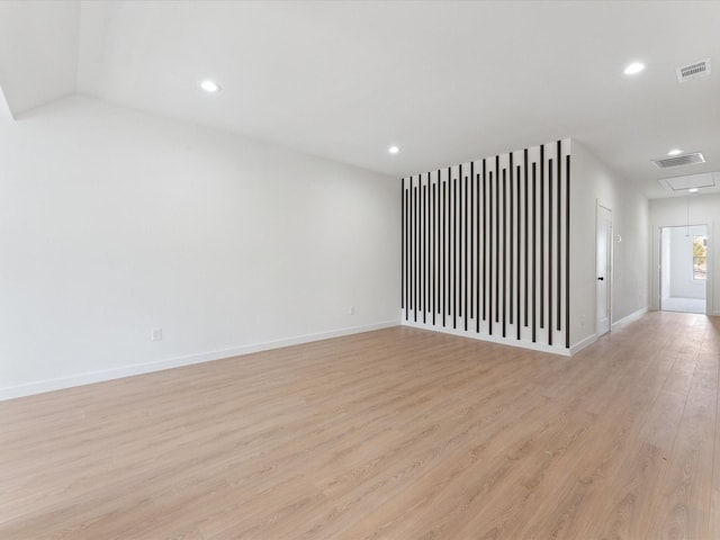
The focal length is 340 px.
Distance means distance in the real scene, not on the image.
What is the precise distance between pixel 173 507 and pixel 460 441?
5.78ft

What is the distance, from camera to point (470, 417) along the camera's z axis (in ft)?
8.98

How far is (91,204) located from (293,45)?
8.51 feet

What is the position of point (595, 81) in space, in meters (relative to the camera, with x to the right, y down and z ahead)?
(2.12, -1.69, 3.08)

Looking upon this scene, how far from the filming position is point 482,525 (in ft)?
5.30

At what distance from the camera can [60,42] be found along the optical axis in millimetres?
2527

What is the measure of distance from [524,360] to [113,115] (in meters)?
5.49

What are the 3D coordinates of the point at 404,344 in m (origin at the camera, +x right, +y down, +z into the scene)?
(0.67, 1.13, 5.18)

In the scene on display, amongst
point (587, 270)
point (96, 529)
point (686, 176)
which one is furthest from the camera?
point (686, 176)

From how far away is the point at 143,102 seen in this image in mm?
3592

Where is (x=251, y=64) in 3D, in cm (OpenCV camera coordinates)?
(-91, -172, 287)

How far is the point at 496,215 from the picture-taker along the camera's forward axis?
542cm

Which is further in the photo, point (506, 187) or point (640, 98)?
point (506, 187)

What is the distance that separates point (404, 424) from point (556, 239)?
358 cm

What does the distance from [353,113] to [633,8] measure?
2444mm

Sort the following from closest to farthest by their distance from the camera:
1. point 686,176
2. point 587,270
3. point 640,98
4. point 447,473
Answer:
point 447,473 < point 640,98 < point 587,270 < point 686,176

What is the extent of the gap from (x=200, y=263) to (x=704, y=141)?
673 centimetres

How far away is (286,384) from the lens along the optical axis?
3502 mm

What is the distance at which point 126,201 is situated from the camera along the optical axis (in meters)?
3.69

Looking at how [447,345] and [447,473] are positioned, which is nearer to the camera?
[447,473]

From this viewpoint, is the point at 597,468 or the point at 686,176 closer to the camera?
the point at 597,468

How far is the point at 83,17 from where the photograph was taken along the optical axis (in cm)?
237

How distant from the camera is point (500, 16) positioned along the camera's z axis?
2287mm
